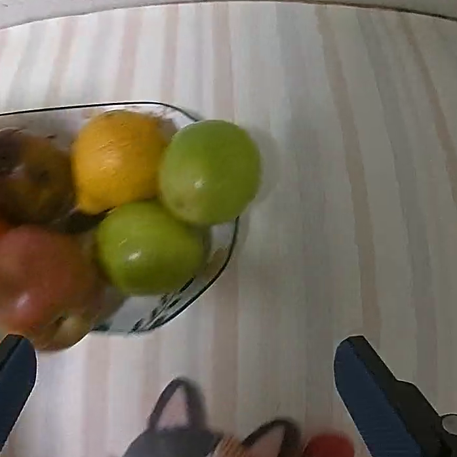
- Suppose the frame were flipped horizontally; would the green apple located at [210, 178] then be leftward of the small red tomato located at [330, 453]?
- No.
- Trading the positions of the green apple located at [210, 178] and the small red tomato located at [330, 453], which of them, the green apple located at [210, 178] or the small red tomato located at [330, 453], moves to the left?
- The small red tomato.
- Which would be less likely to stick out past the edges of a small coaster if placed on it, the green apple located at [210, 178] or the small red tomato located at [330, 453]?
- The small red tomato.
